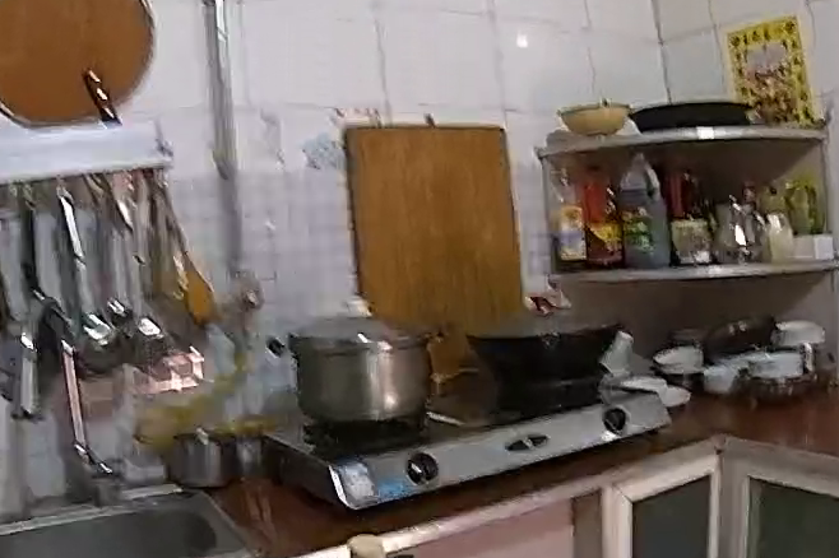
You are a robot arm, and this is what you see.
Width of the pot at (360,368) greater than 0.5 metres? no
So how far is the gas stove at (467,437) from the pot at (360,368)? 0.21 metres
